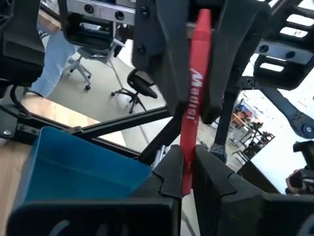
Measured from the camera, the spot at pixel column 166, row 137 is 53.9 cm away.
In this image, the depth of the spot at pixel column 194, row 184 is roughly 8.5 cm.
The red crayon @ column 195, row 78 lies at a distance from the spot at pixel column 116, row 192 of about 40.9 cm.
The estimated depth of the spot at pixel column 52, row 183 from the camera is 37.4 cm.
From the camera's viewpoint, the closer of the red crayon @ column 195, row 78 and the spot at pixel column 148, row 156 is the red crayon @ column 195, row 78.
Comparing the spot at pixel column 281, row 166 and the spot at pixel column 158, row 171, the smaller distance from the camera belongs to the spot at pixel column 158, row 171.
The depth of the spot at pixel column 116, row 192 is 45.9 cm.
